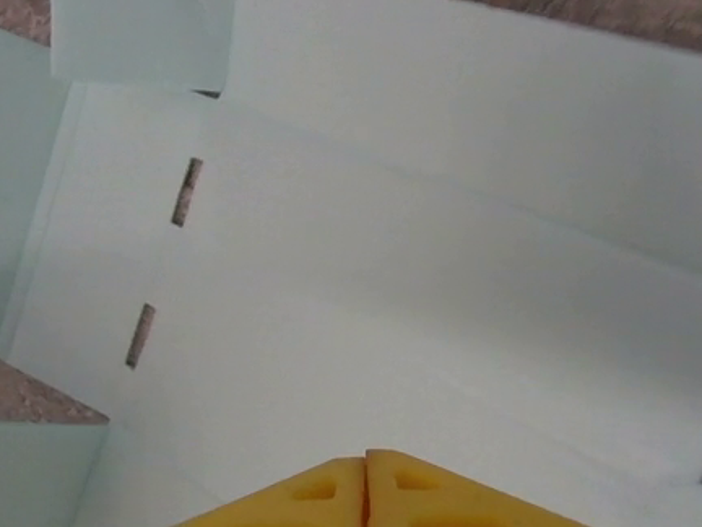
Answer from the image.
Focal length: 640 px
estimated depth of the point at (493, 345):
5.6in
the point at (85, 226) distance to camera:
8.0in
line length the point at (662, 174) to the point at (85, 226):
6.5in
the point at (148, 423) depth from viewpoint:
7.4in
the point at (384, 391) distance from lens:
6.1in
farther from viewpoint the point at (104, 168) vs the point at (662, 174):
The point at (104, 168)
